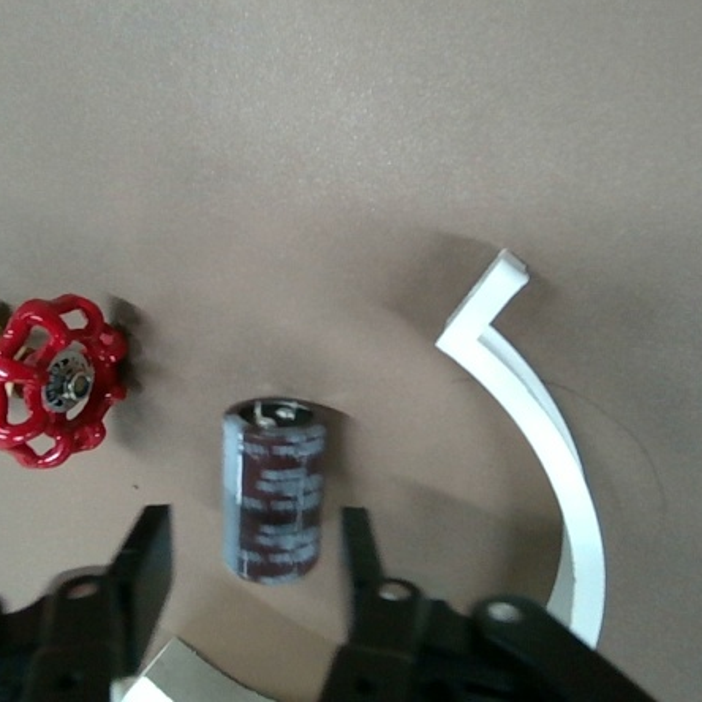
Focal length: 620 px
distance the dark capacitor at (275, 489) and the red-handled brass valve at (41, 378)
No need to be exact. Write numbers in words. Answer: Seven centimetres.
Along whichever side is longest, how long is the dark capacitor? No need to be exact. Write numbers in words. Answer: Five centimetres.
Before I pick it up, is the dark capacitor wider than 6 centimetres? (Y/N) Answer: N.
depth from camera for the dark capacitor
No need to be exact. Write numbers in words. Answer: Seventeen centimetres.
